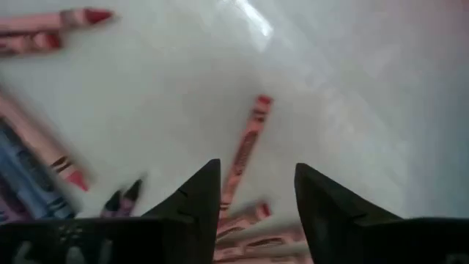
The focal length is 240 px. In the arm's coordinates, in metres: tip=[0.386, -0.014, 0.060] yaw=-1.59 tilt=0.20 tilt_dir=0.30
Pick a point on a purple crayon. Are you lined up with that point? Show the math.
Purple crayon: pixel (130, 195)
Going straight down, the gripper lands at: (256, 149)
Error right in the image: about -0.083 m
Error up in the image: about -0.031 m
Image right, in the arm's axes = (cos(yaw), sin(yaw)) = (cos(-1.59), sin(-1.59)) = (-0.019, -1.000)
Image up, in the arm's axes = (-sin(yaw), cos(yaw)) = (1.000, -0.019)
Move = error right * image right + error up * image up = -0.083 * (-0.019, -1.000) + (-0.031) * (1.000, -0.019) = (-0.029, 0.084) m
Target = tip + move = (0.386, -0.014) + (-0.029, 0.084) = (0.357, 0.070) m
Distance to move = sqrt((-0.029)^2 + 0.084^2) = 0.089 m
Lined up (within 0.02 m)? 0.089 >= 0.02, so no
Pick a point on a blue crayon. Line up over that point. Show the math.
Blue crayon: pixel (34, 173)
Going straight down, the gripper lands at: (256, 149)
Error right in the image: about -0.134 m
Error up in the image: about -0.012 m
Image right, in the arm's axes = (cos(yaw), sin(yaw)) = (cos(-1.59), sin(-1.59)) = (-0.019, -1.000)
Image up, in the arm's axes = (-sin(yaw), cos(yaw)) = (1.000, -0.019)
Move = error right * image right + error up * image up = -0.134 * (-0.019, -1.000) + (-0.012) * (1.000, -0.019) = (-0.009, 0.134) m
Target = tip + move = (0.386, -0.014) + (-0.009, 0.134) = (0.377, 0.120) m
Distance to move = sqrt((-0.009)^2 + 0.134^2) = 0.134 m
Already lined up (within 0.02 m)? 0.134 >= 0.02, so no
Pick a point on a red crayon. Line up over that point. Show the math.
Red crayon: pixel (41, 42)
Going straight down, the gripper lands at: (256, 149)
Error right in the image: about -0.117 m
Error up in the image: about 0.063 m
Image right, in the arm's axes = (cos(yaw), sin(yaw)) = (cos(-1.59), sin(-1.59)) = (-0.019, -1.000)
Image up, in the arm's axes = (-sin(yaw), cos(yaw)) = (1.000, -0.019)
Move = error right * image right + error up * image up = -0.117 * (-0.019, -1.000) + 0.063 * (1.000, -0.019) = (0.065, 0.116) m
Target = tip + move = (0.386, -0.014) + (0.065, 0.116) = (0.451, 0.102) m
Distance to move = sqrt(0.065^2 + 0.116^2) = 0.133 m
Already lined up (within 0.02 m)? 0.133 >= 0.02, so no
